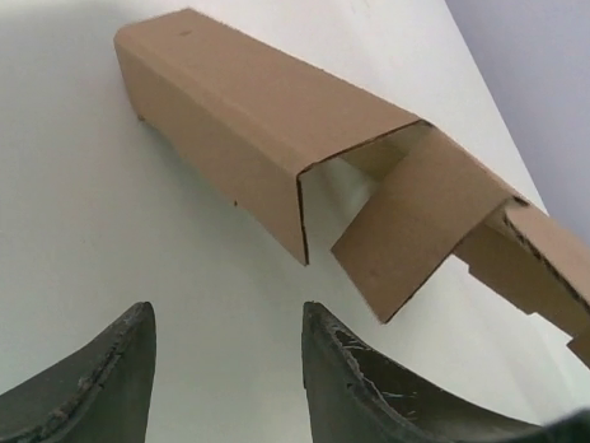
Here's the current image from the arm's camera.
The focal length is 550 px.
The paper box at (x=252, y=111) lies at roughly 17.3 cm from the camera.
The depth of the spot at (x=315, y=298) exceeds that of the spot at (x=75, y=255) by 9.5 cm.
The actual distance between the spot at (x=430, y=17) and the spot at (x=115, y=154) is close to 45.3 cm.
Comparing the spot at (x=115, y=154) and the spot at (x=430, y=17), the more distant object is the spot at (x=430, y=17).
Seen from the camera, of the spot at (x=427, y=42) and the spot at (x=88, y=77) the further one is the spot at (x=427, y=42).
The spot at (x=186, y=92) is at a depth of 18.5 cm.
